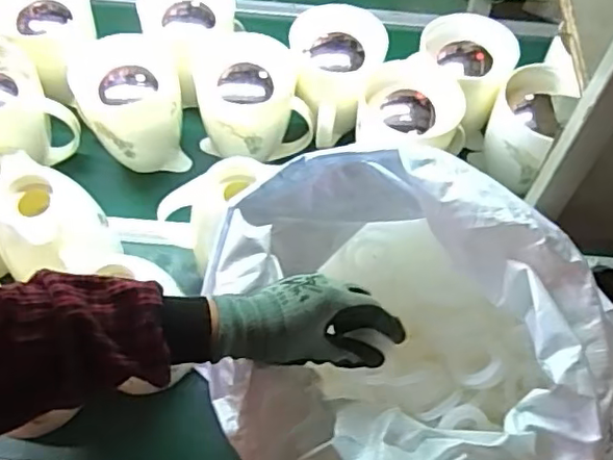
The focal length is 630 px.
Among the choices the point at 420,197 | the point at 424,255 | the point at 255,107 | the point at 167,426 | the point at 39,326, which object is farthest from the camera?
the point at 255,107

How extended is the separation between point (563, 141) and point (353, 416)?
401mm

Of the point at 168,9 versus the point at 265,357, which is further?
the point at 168,9

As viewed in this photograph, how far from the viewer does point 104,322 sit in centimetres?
47.9

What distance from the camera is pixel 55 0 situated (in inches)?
39.22

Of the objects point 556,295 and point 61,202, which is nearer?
point 556,295

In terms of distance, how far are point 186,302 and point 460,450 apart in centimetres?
25.0

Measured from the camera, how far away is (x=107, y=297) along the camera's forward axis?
485 mm

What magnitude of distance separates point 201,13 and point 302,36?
0.557 feet

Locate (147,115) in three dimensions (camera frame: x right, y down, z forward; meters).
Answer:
(-0.229, -0.166, 0.909)

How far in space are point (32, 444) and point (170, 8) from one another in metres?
0.665

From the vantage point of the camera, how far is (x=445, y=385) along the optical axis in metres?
0.658

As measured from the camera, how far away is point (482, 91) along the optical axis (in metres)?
0.956

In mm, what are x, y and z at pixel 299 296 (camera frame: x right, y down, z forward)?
(-6, 55, 530)

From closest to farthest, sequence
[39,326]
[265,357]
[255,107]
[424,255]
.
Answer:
[39,326]
[265,357]
[424,255]
[255,107]

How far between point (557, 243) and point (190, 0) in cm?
71.5

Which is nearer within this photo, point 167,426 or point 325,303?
point 325,303

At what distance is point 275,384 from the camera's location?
21.02 inches

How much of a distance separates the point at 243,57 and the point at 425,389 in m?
0.562

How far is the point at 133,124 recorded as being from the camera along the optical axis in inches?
36.23

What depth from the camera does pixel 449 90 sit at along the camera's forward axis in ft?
3.101

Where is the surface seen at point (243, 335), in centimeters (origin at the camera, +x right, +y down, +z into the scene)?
(-5.1, 8.4, 50.9)

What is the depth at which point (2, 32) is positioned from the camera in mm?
956
